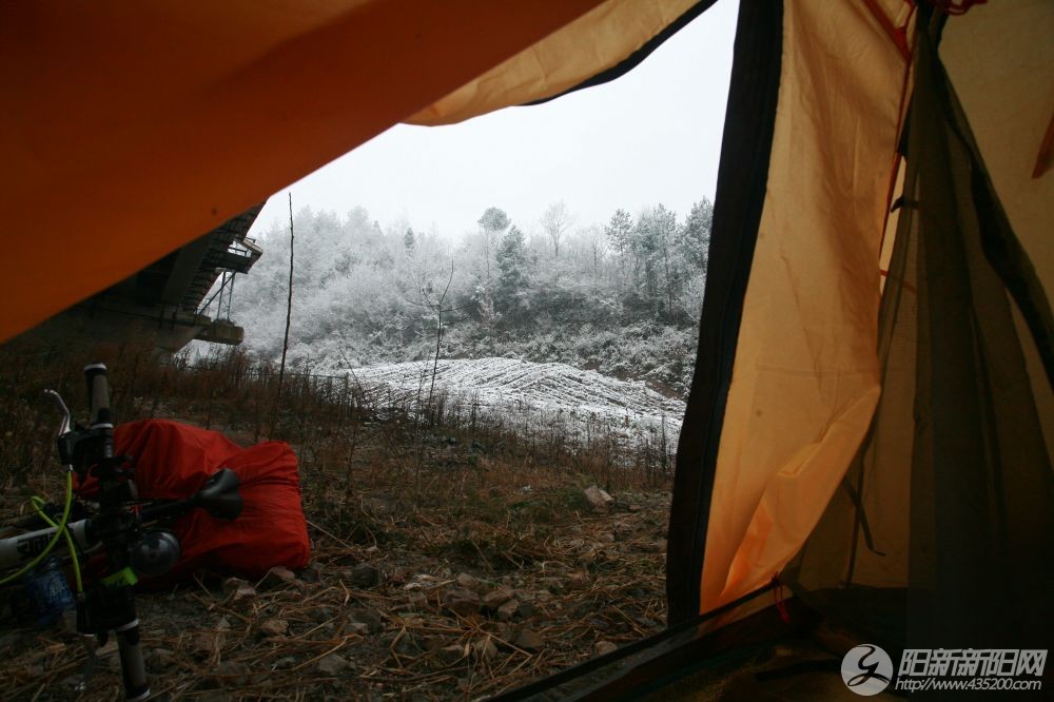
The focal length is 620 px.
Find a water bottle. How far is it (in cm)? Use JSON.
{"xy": [49, 591], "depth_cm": 101.8}
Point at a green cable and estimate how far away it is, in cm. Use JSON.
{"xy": [69, 541], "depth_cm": 89.4}
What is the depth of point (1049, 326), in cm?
88.2
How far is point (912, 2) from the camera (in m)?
0.95
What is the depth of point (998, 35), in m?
0.96
